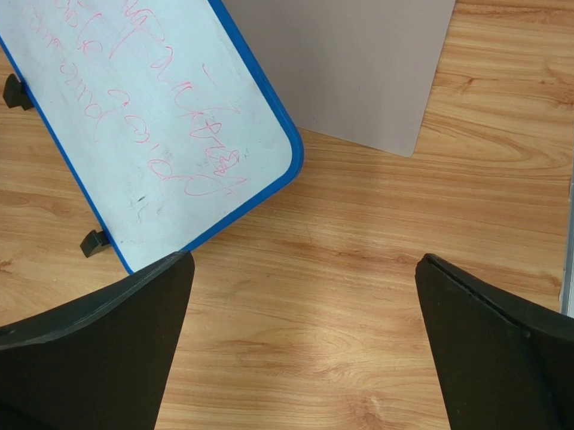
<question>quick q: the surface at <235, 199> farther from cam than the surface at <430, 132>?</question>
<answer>No</answer>
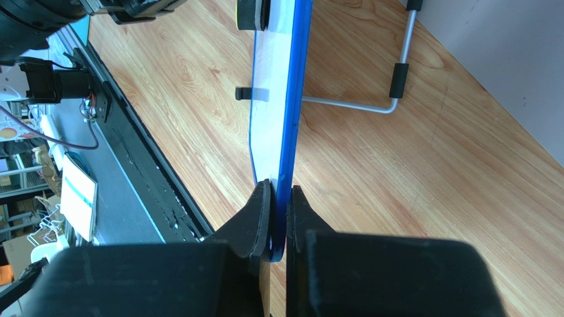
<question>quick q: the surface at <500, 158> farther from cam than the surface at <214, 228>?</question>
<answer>No</answer>
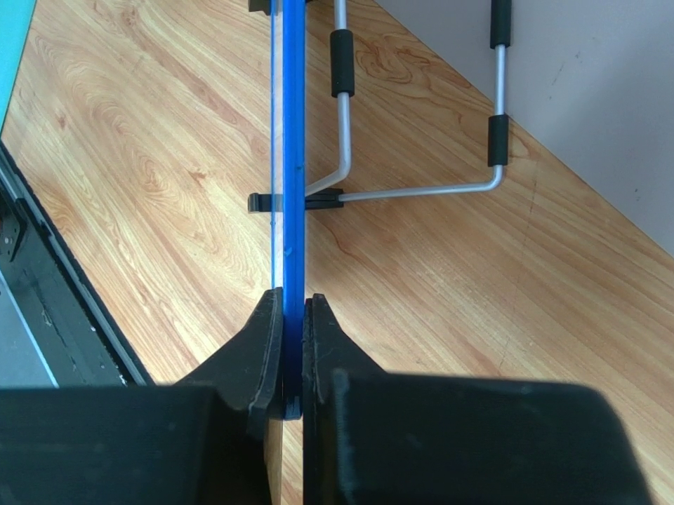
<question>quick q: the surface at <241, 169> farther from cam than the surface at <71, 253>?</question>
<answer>No</answer>
